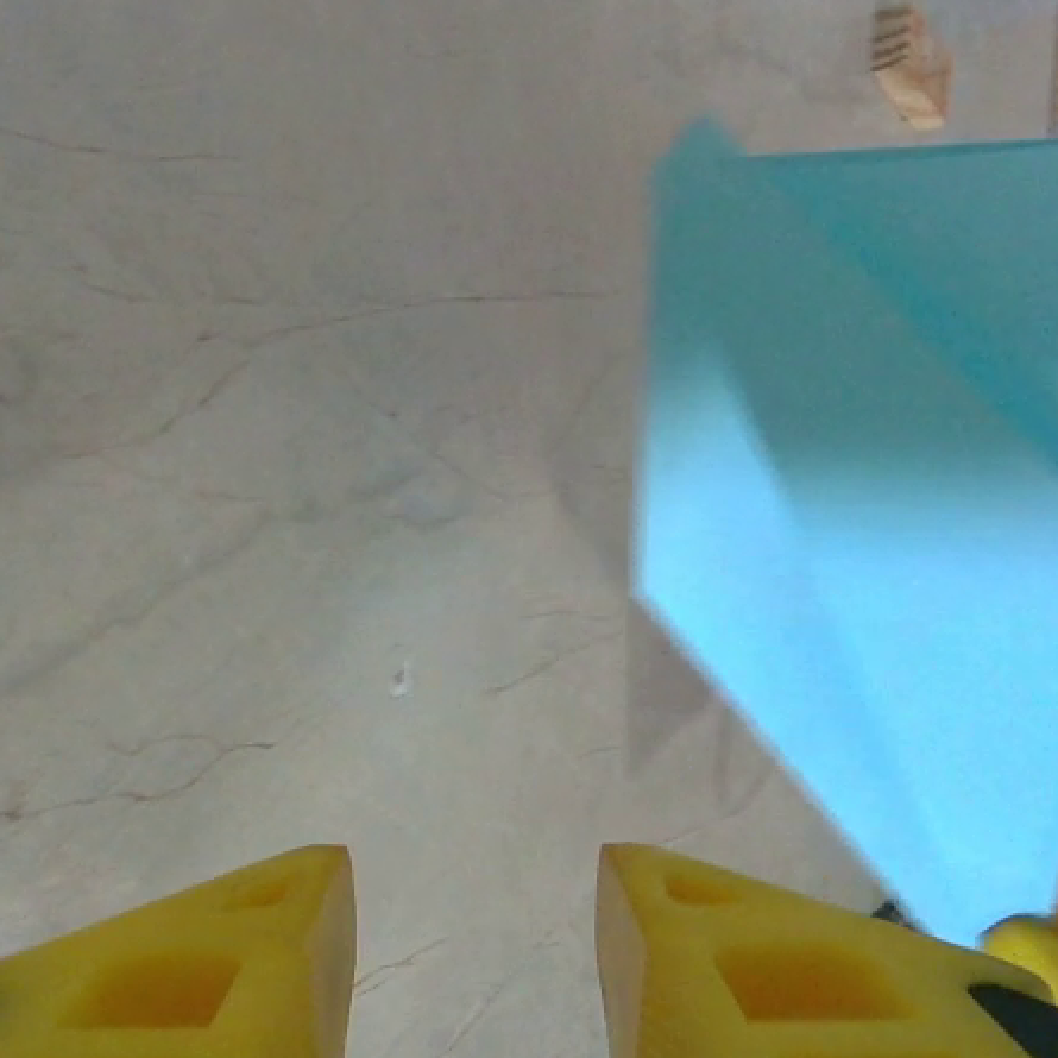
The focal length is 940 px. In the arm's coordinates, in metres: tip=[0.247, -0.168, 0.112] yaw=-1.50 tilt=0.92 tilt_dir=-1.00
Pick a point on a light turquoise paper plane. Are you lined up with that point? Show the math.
Light turquoise paper plane: pixel (899, 334)
Going straight down, the gripper lands at: (36, 729)
Gap right in the image ~ 0.104 m
Gap up in the image ~ 0.066 m
Image right, in the arm's axes = (cos(yaw), sin(yaw)) = (cos(-1.50), sin(-1.50)) = (0.071, -0.997)
Image up, in the arm's axes = (-sin(yaw), cos(yaw)) = (0.997, 0.071)
Move = gap right * image right + gap up * image up = 0.104 * (0.071, -0.997) + 0.066 * (0.997, 0.071) = (0.073, -0.099) m
Goal = tip + move = (0.247, -0.168) + (0.073, -0.099) = (0.320, -0.267) m
Distance to move = sqrt(0.073**2 + (-0.099)**2) = 0.123 m
Lined up (within 0.02 m)? 0.123 >= 0.02, so no
